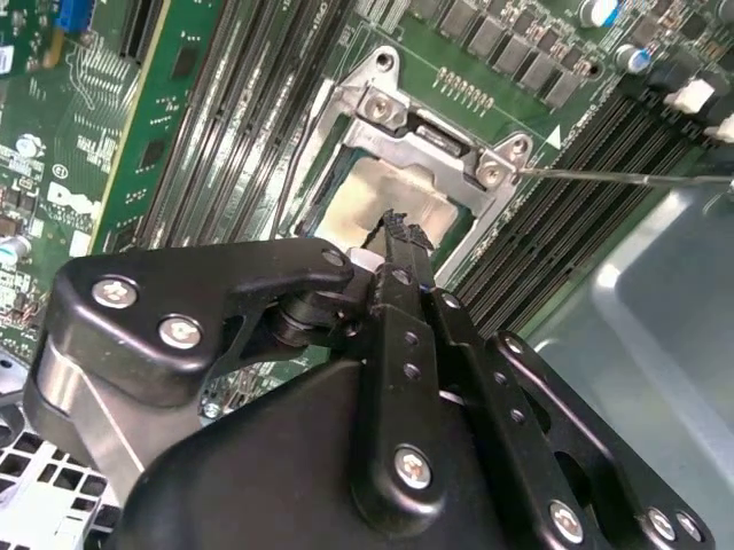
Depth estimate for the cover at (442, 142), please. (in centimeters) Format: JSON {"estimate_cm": 15.5}
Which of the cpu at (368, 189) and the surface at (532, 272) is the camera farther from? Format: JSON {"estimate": "surface at (532, 272)"}
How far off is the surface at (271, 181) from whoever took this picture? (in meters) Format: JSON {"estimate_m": 0.164}
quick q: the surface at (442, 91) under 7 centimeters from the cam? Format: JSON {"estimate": false}
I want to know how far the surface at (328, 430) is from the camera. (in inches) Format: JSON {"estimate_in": 2.7}
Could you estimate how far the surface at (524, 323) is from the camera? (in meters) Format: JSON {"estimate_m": 0.203}
